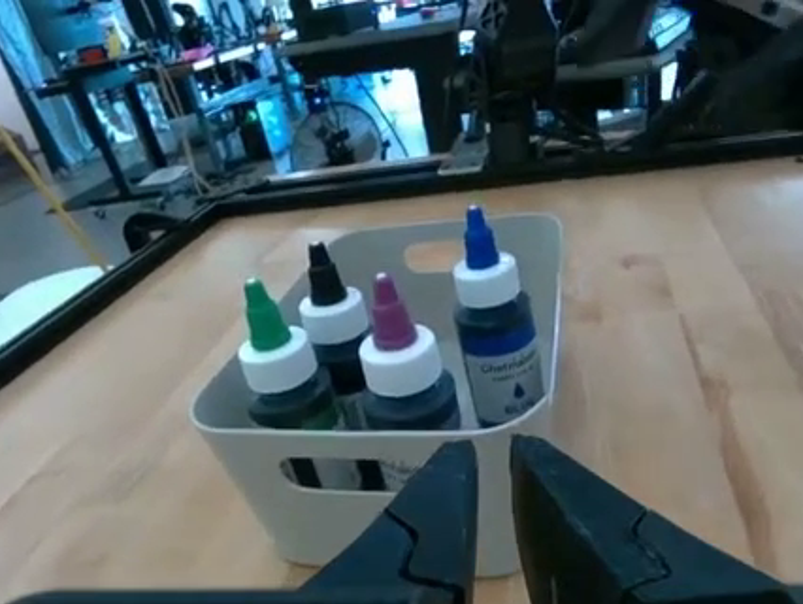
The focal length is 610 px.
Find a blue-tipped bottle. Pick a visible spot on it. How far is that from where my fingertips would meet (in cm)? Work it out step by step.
Where the fingertips would meet: pixel (487, 454), depth ≈ 11.0 cm
Blue-tipped bottle: pixel (494, 321), depth ≈ 26.2 cm
Ahead = object depth - fingertip depth = 26.2 - 11.0 = 15.2 cm
Right of the fingertips ≈ 1.7 cm
Down from the fingertips ≈ -3.0 cm
Straight-line distance = √(ahead² + right² + down²) = √(15.2² + 1.7² + (-3.0)²) = 15.6 cm
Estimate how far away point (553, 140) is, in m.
0.694
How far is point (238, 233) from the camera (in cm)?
69.4
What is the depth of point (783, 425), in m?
0.289
